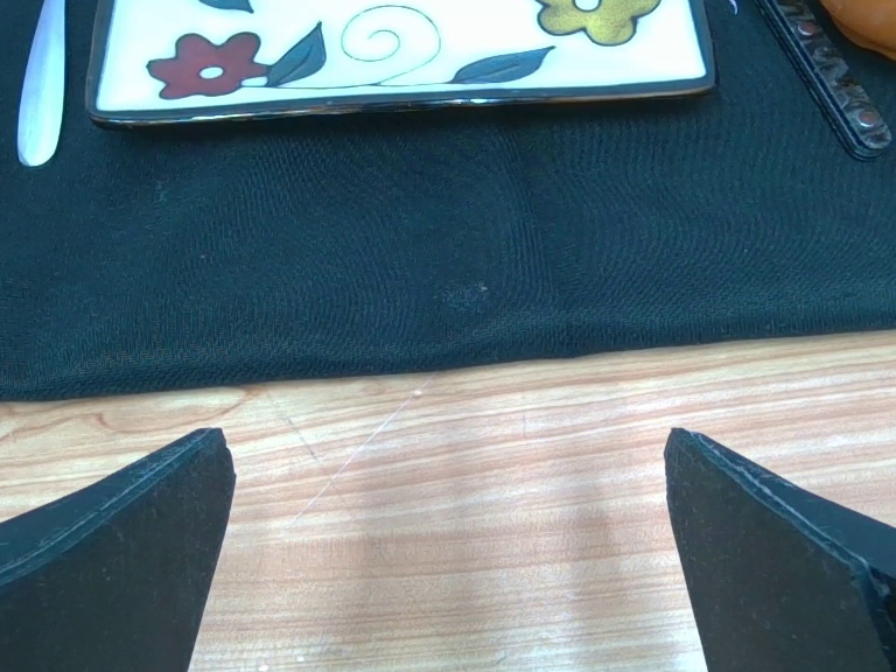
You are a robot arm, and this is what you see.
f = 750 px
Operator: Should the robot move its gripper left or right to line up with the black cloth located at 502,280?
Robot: right
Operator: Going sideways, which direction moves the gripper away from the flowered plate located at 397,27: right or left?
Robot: right
